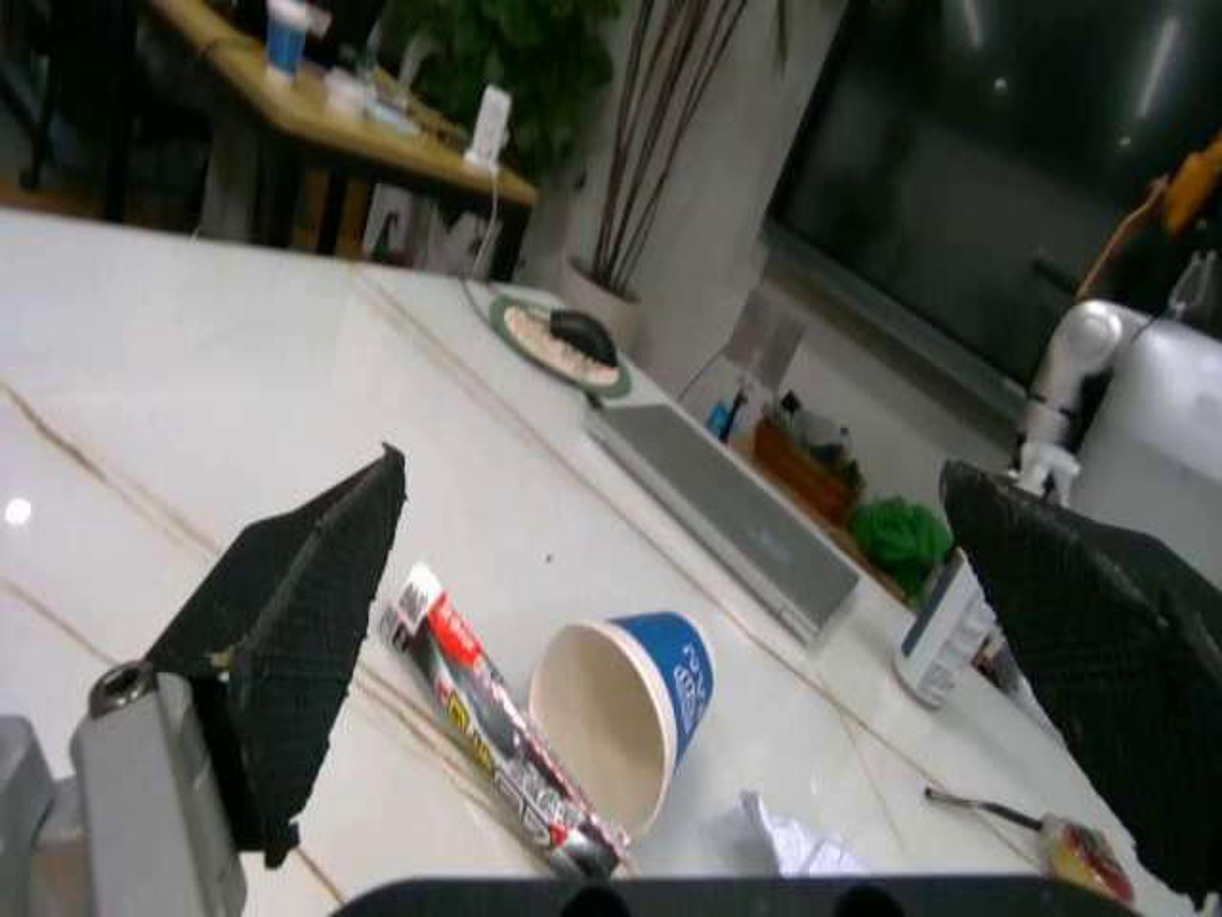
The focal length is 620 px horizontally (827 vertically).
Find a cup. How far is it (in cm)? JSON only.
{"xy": [621, 686], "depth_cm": 33.4}
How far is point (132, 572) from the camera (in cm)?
33.1
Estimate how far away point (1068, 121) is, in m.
1.818
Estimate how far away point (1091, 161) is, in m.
1.796
